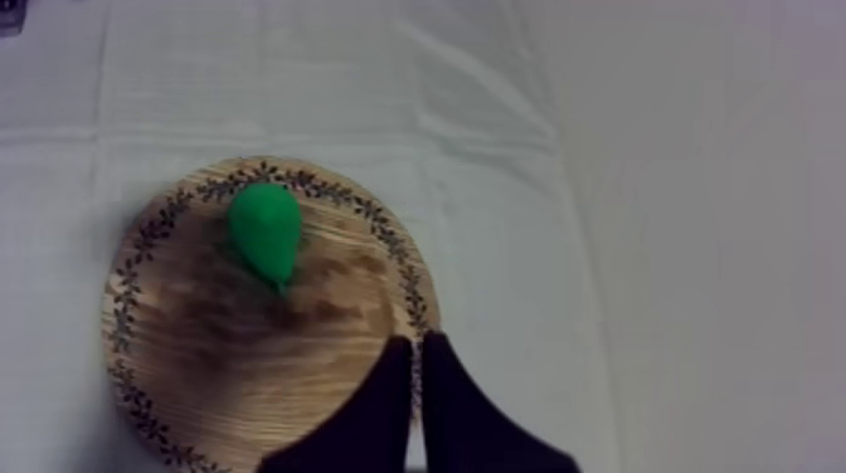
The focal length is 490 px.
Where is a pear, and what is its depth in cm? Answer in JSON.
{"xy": [266, 229], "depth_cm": 36.5}
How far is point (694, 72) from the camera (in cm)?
48.4
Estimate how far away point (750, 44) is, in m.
0.427
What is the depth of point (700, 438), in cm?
48.3
